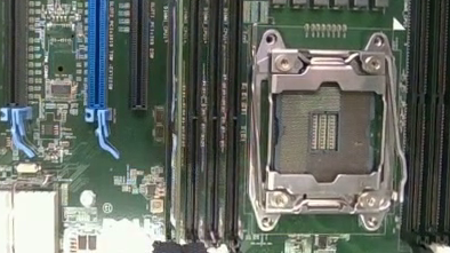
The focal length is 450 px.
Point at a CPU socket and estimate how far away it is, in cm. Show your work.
Location: (327, 156)
Endpoints: (326, 213), (329, 50)
Apparent size = sqrt((329 - 326)**2 + (213 - 50)**2) = 163 px
Real size ~ 8.3 cm
Distance from the camera = focal length * real size / apparent size = 450 * 8.3 / 163 = 22.9 cm
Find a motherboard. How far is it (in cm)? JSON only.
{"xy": [177, 39], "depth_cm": 22.8}
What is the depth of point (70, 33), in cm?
22.9
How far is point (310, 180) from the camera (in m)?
0.230
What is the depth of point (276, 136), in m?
0.231
